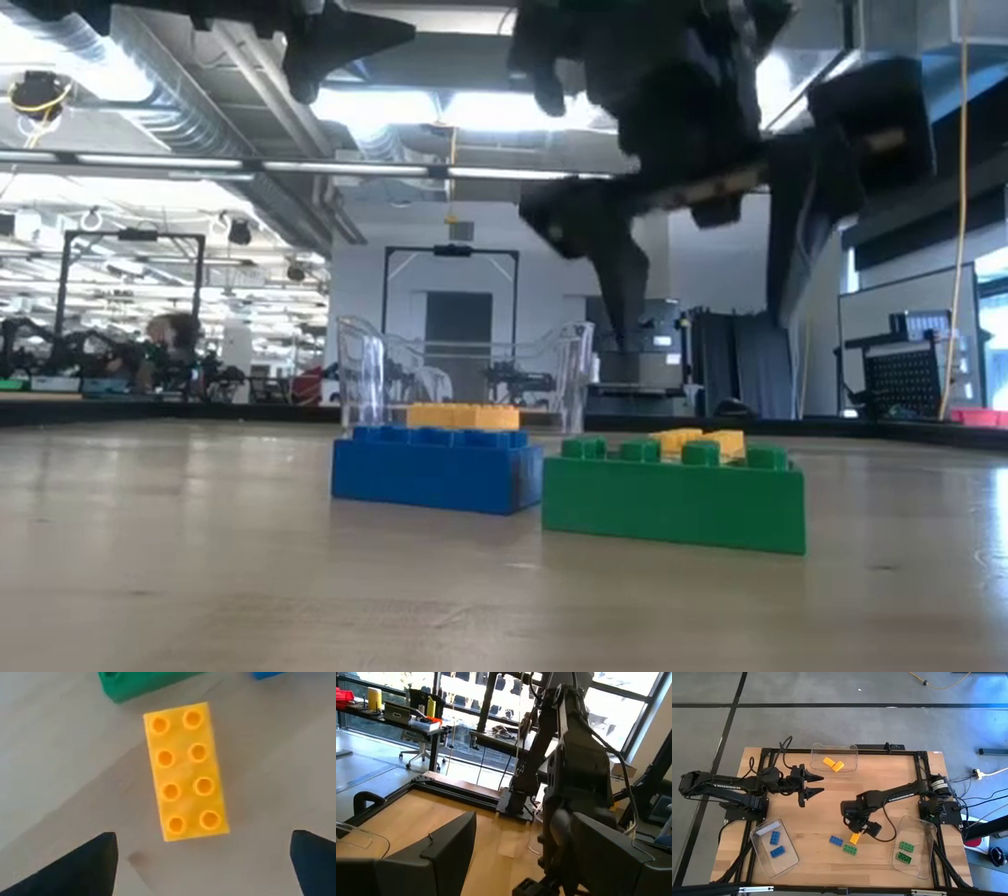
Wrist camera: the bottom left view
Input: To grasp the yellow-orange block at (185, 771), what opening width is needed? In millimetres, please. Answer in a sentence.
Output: The real-world width of the yellow-orange block at (185, 771) is close to 32 mm.
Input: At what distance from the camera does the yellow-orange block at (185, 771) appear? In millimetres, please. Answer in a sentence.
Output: The camera is separated from the yellow-orange block at (185, 771) by 146 mm.
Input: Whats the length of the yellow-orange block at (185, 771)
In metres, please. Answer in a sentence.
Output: The longest measurement of the yellow-orange block at (185, 771) is around 0.062 m.
